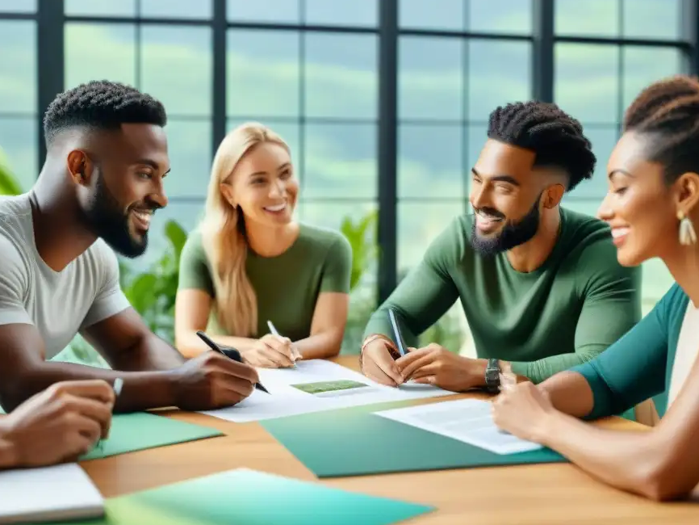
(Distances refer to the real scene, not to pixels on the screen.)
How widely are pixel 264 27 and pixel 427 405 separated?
11.1 ft

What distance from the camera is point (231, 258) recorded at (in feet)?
8.34

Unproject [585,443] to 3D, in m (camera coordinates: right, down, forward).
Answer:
(0.33, 0.26, 1.16)

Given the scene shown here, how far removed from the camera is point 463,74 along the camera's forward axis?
507 centimetres

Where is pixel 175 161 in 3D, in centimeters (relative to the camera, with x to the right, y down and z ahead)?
(-225, -131, 1056)

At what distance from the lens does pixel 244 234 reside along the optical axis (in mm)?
2654

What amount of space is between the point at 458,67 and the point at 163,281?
28.4 ft

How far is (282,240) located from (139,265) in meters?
2.43

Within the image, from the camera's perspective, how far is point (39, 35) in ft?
14.0

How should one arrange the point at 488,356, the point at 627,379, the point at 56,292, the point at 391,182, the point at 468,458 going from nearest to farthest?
the point at 468,458, the point at 627,379, the point at 56,292, the point at 488,356, the point at 391,182

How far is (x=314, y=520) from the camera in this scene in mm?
957

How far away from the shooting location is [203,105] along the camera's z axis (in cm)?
1260

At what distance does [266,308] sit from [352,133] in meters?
9.76

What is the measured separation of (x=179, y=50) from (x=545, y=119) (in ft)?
34.2

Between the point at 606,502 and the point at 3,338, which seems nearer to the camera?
the point at 606,502

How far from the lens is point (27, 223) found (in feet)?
5.62

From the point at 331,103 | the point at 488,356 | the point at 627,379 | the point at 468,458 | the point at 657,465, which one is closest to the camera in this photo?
the point at 657,465

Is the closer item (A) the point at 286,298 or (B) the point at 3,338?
(B) the point at 3,338

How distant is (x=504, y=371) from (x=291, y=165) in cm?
114

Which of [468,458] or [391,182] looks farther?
[391,182]

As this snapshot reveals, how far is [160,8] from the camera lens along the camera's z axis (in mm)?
9946

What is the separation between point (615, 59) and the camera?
9.87 meters

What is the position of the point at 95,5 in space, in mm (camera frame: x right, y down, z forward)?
(-3105, -3144, 10008)
